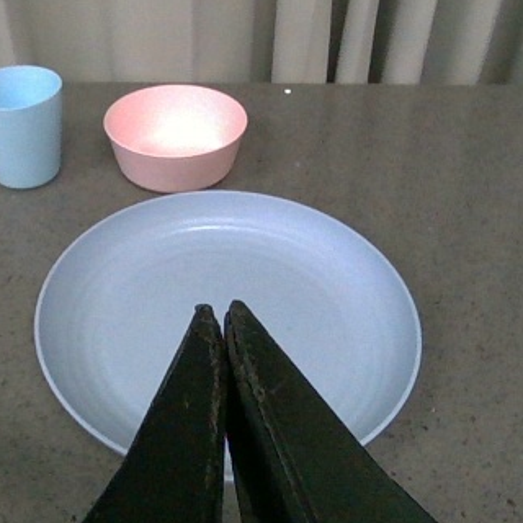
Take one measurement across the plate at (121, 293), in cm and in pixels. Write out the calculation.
True size ≈ 22.3 cm
Edges: (34, 327), (416, 312)
Apparent size = sqrt((416 - 34)^2 + (327 - 312)^2) = 382 px
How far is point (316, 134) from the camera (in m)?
0.610
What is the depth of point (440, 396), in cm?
36.6
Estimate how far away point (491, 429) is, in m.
0.348
